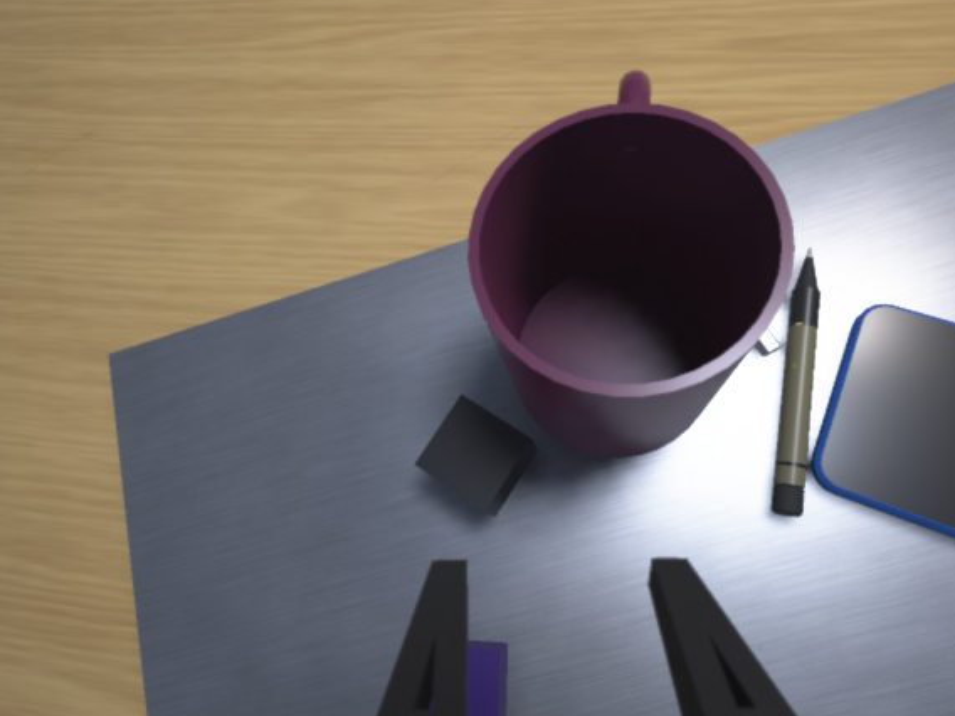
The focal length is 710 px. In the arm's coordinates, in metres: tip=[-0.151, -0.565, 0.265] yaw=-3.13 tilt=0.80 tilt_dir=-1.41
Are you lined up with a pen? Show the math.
Pen: pixel (797, 394)
Spot straight below the gripper: (579, 562)
Error right in the picture ~ 0.083 m
Error up in the picture ~ 0.059 m
Picture right, in the arm's axes = (cos(yaw), sin(yaw)) = (cos(-3.13), sin(-3.13)) = (-1.000, -0.012)
Picture up, in the arm's axes = (-sin(yaw), cos(yaw)) = (0.012, -1.000)
Move = error right * picture right + error up * picture up = 0.083 * (-1.000, -0.012) + 0.059 * (0.012, -1.000) = (-0.082, -0.060) m
New position = tip + move = (-0.151, -0.565) + (-0.082, -0.060) = (-0.233, -0.625) m
Length of the move = sqrt((-0.082)**2 + (-0.060)**2) = 0.102 m
Lined up (within 0.02 m)? 0.102 >= 0.02, so no
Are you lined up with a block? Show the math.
Block: pixel (486, 698)
Spot straight below the gripper: (579, 562)
Error right in the picture ~ -0.034 m
Error up in the picture ~ -0.044 m
Picture right, in the arm's axes = (cos(yaw), sin(yaw)) = (cos(-3.13), sin(-3.13)) = (-1.000, -0.012)
Picture up, in the arm's axes = (-sin(yaw), cos(yaw)) = (0.012, -1.000)
Move = error right * picture right + error up * picture up = -0.034 * (-1.000, -0.012) + (-0.044) * (0.012, -1.000) = (0.033, 0.044) m
New position = tip + move = (-0.151, -0.565) + (0.033, 0.044) = (-0.118, -0.521) m
Length of the move = sqrt(0.033**2 + 0.044**2) = 0.055 m
Lined up (within 0.02 m)? 0.055 >= 0.02, so no
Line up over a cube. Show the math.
Cube: pixel (478, 456)
Spot straight below the gripper: (579, 562)
Error right in the picture ~ -0.034 m
Error up in the picture ~ 0.037 m
Picture right, in the arm's axes = (cos(yaw), sin(yaw)) = (cos(-3.13), sin(-3.13)) = (-1.000, -0.012)
Picture up, in the arm's axes = (-sin(yaw), cos(yaw)) = (0.012, -1.000)
Move = error right * picture right + error up * picture up = -0.034 * (-1.000, -0.012) + 0.037 * (0.012, -1.000) = (0.034, -0.037) m
New position = tip + move = (-0.151, -0.565) + (0.034, -0.037) = (-0.117, -0.602) m
Length of the move = sqrt(0.034**2 + (-0.037)**2) = 0.050 m
Lined up to begin with (within 0.02 m)? 0.050 >= 0.02, so no
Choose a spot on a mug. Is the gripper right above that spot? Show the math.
Mug: pixel (627, 269)
Spot straight below the gripper: (579, 562)
Error right in the picture ~ 0.025 m
Error up in the picture ~ 0.116 m
Picture right, in the arm's axes = (cos(yaw), sin(yaw)) = (cos(-3.13), sin(-3.13)) = (-1.000, -0.012)
Picture up, in the arm's axes = (-sin(yaw), cos(yaw)) = (0.012, -1.000)
Move = error right * picture right + error up * picture up = 0.025 * (-1.000, -0.012) + 0.116 * (0.012, -1.000) = (-0.024, -0.116) m
New position = tip + move = (-0.151, -0.565) + (-0.024, -0.116) = (-0.175, -0.681) m
Length of the move = sqrt((-0.024)**2 + (-0.116)**2) = 0.118 m
Lined up (within 0.02 m)? 0.118 >= 0.02, so no
